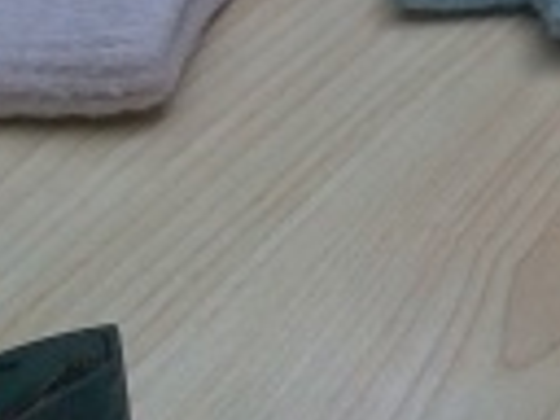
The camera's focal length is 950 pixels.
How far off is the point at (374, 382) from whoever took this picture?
155 mm

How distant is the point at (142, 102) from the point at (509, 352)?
101 mm

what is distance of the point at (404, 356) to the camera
159 mm

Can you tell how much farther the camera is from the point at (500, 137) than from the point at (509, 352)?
47 mm

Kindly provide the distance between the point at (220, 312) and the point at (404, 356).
34 mm

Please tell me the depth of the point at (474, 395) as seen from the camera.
150 mm

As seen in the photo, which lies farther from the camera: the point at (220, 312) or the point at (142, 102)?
the point at (142, 102)

